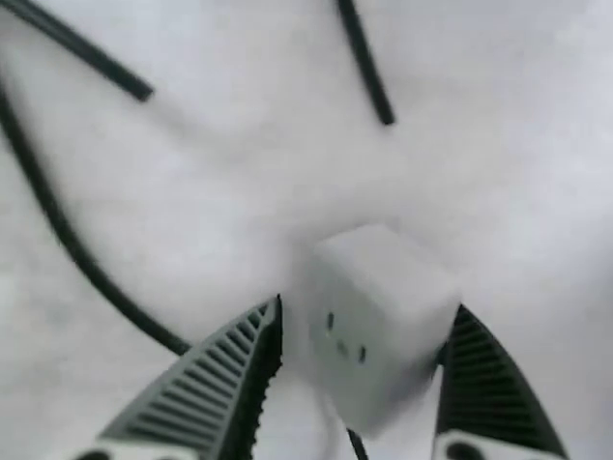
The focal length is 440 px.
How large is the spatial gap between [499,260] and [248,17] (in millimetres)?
84

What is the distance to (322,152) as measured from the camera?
0.09 metres

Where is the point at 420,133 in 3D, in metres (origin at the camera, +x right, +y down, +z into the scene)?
(0.024, -0.020, 0.093)

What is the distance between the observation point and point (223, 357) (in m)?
0.10

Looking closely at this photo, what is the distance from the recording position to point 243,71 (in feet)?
0.27

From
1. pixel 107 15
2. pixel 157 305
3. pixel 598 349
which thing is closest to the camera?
pixel 107 15

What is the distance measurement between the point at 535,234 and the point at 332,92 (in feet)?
0.21

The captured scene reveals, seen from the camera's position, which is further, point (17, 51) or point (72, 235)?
point (72, 235)

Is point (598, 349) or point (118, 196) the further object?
point (598, 349)

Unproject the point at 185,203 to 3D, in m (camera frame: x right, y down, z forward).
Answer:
(-0.028, -0.006, 0.100)

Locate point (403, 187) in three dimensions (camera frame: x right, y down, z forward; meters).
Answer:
(0.022, -0.010, 0.101)

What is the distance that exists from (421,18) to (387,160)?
0.093 ft

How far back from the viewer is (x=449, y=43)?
82mm

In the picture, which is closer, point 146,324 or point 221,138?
point 221,138

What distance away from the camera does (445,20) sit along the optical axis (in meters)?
0.08

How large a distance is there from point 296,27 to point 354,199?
0.04 metres

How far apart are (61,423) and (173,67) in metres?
0.13

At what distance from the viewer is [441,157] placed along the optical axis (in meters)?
0.10

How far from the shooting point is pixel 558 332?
0.13m

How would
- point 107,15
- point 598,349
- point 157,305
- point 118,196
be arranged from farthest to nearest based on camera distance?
point 598,349, point 157,305, point 118,196, point 107,15

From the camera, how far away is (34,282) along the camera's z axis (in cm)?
11.1

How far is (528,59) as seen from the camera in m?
0.09

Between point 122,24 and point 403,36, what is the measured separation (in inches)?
1.98
